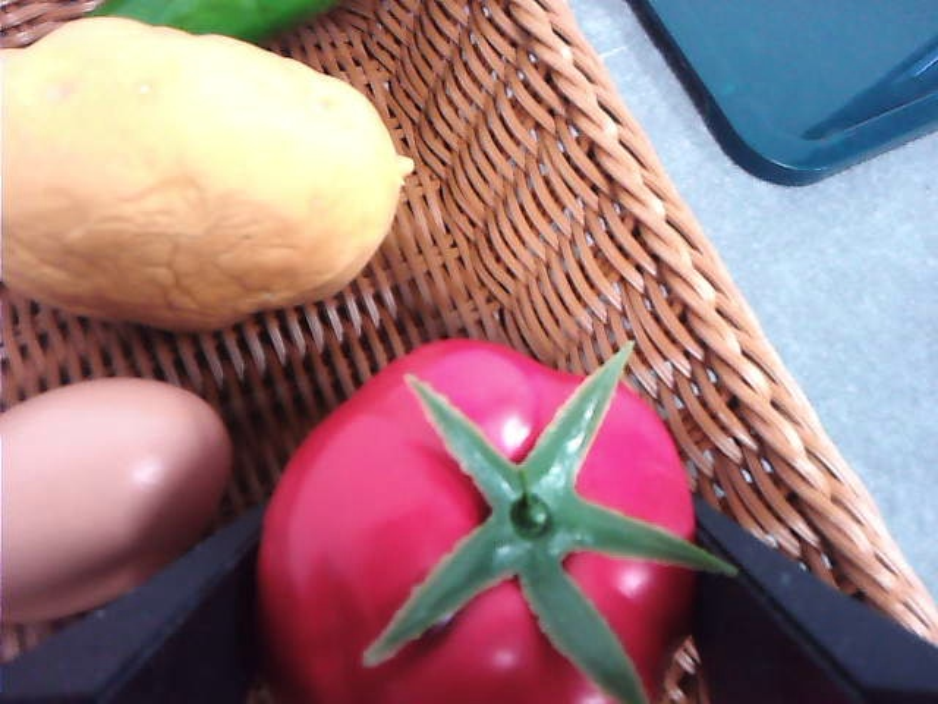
[request] Current distance from fingertips to the yellow-orange fruit? In centimeters, please. Reply in plain English.
[reply] Straight-line range from the fingertips to the yellow-orange fruit: 8.8cm.
[request] What is the Euclidean distance from the gripper fingertips to the tomato? In centimeters, please. Reply in plain English.
[reply] Measured at the fingertips, my distance to the tomato is 3.6cm.
